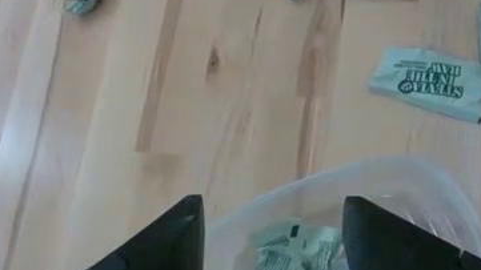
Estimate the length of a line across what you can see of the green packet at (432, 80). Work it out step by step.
Physical size ≈ 3.2 cm
Edges: (424, 109), (440, 54)
Size in the image = √((440 - 424)² + (109 - 54)²) = 57 px
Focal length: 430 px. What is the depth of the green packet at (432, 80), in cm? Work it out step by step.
Distance = focal length × physical size / size in the image = 430 × 3.2 / 57 = 24.1 cm
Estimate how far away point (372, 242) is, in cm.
8.7
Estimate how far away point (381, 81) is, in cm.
24.8
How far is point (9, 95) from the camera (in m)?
0.36
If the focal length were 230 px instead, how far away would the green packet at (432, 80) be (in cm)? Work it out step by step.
Distance = focal length × physical size / size in the image = 230 × 3.2 / 57 = 12.9 cm
